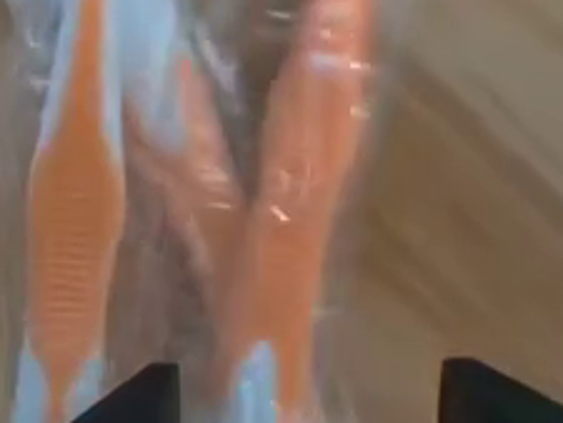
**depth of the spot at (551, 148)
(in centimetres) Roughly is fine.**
12 centimetres.

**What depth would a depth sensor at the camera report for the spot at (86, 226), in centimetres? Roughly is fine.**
11 centimetres.

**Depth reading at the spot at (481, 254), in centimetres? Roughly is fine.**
12 centimetres.

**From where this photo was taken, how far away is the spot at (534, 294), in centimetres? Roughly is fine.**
12 centimetres.

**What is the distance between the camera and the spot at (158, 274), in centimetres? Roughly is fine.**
12 centimetres.

